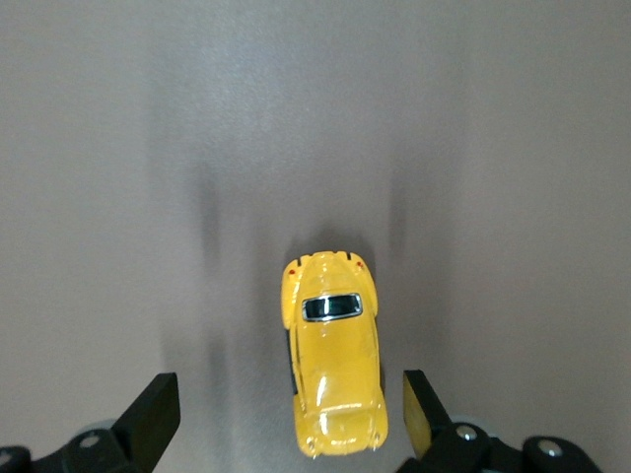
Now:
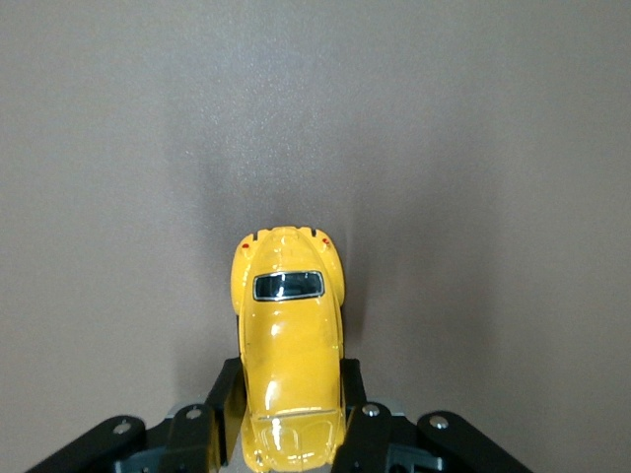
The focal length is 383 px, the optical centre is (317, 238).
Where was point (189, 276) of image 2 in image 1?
[238, 59]
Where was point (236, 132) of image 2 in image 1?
out of view
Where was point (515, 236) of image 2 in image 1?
[535, 24]
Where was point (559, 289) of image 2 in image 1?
[573, 76]
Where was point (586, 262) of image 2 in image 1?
[597, 50]
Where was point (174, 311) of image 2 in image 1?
[223, 95]
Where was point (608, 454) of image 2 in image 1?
[610, 231]
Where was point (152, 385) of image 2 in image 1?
[202, 169]
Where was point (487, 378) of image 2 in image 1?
[509, 161]
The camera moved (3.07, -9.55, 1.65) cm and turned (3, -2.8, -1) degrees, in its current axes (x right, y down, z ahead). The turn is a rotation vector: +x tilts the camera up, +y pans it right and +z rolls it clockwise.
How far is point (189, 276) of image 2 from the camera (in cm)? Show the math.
In image 1: (238, 59)
Lens distortion: small
Corrected for the turn = (238, 59) rotated by (-3, 2.8, 1) degrees = (262, 83)
Shift in y = 83 − 276 = -193 px
Pixels from centre = 83 − 238 = -155 px
Depth = (focal length × move down − pixels from centre × move ahead) ÷ shift = (383 × (-9.55) − (-155) × 1.65) ÷ (-193) = (-3657.65 − (-255.75)) ÷ (-193) = -3401.9 ÷ (-193) = 17.6 cm
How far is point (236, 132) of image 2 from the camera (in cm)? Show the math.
In image 1: out of view, so can't triangulate
Estimated depth ≈ 16.9 cm
